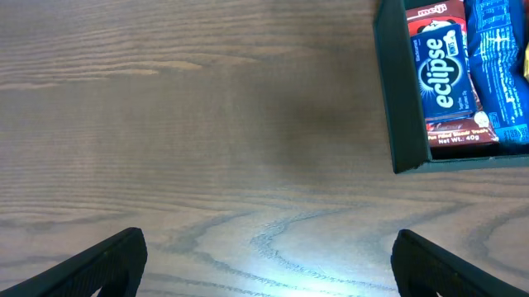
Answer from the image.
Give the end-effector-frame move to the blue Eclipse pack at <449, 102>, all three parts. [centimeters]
14.5cm to the right, 1.3cm up and 13.4cm forward
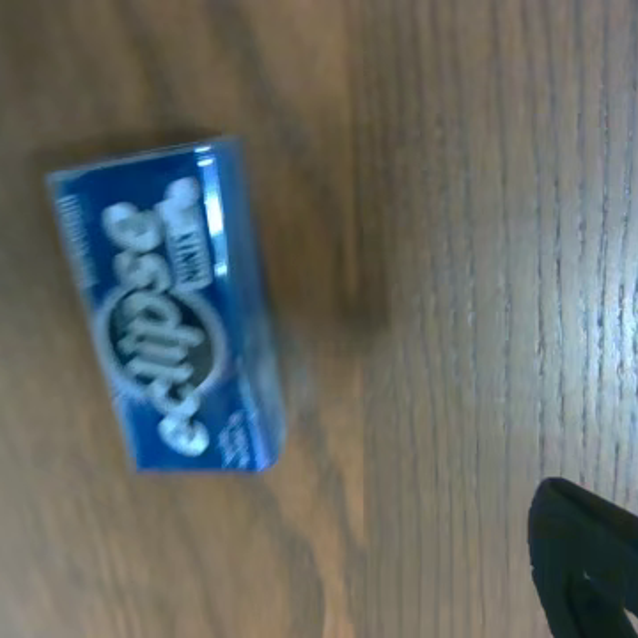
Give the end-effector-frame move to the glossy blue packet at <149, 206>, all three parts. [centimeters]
2.0cm to the left, 4.2cm up and 4.5cm forward
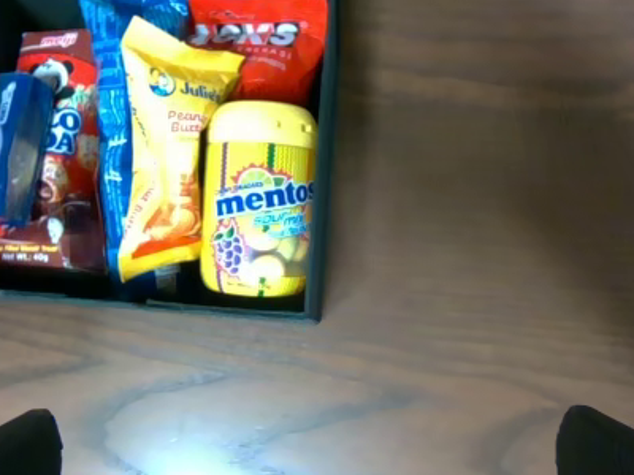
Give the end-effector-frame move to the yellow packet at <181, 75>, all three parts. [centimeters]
5.7cm to the left, 5.0cm up and 18.3cm forward
